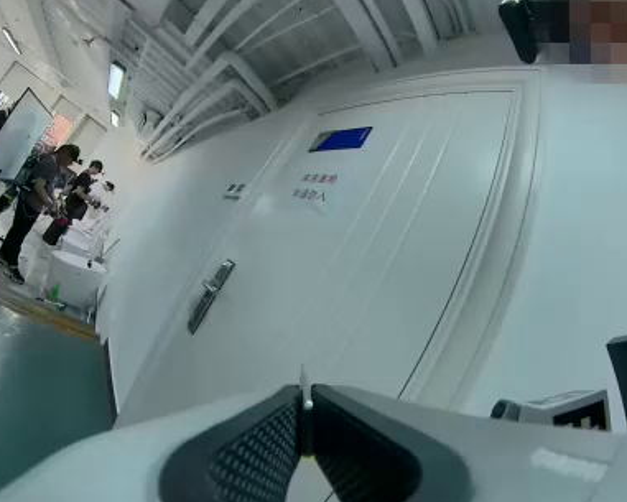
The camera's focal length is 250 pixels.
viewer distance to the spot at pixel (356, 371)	0.51 metres
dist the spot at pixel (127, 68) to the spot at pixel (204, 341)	3.50 metres
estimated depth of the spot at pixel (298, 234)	0.84 metres
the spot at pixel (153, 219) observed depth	2.31 metres
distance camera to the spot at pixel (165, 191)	2.61 metres
